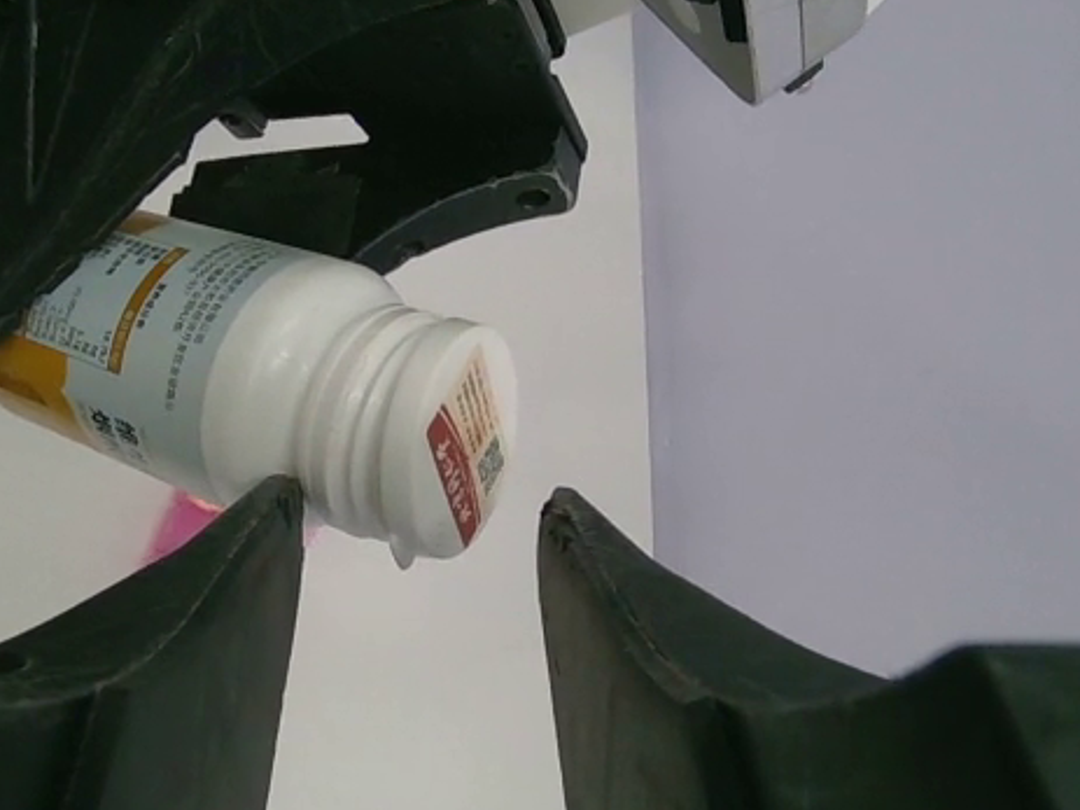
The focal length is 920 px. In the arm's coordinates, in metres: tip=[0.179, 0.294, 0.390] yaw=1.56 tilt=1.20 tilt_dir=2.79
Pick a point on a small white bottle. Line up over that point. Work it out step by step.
Small white bottle: at (213, 358)
Where the gripper would land: (415, 496)
Error right in the picture ≈ -0.029 m
Error up in the picture ≈ 0.022 m
Picture right, in the arm's axes = (cos(yaw), sin(yaw)) = (cos(1.56), sin(1.56)) = (0.011, 1.000)
Picture up, in the arm's axes = (-sin(yaw), cos(yaw)) = (-1.000, 0.011)
Move = error right × picture right + error up × picture up = -0.029 × (0.011, 1.000) + 0.022 × (-1.000, 0.011) = (-0.022, -0.029) m
New position = tip + move = (0.179, 0.294) + (-0.022, -0.029) = (0.157, 0.265) m
Length of the move = √((-0.022)² + (-0.029)²) = 0.036 m
Lined up before moving (within 0.02 m)? 0.036 ≥ 0.02, so no
